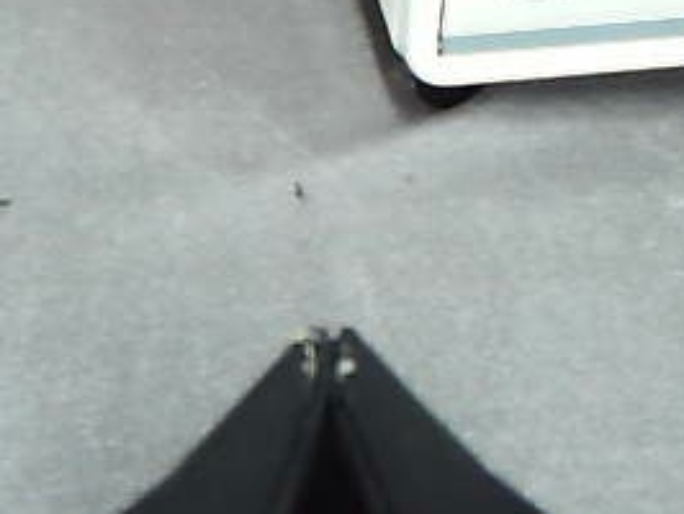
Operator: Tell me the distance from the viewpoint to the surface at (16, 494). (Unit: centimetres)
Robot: 23.3
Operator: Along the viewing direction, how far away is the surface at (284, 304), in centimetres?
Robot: 26.7
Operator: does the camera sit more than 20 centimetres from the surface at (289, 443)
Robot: no
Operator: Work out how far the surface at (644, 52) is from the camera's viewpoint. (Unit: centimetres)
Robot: 28.5
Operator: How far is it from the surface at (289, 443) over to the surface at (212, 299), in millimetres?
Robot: 167
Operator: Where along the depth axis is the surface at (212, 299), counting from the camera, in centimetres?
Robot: 26.8
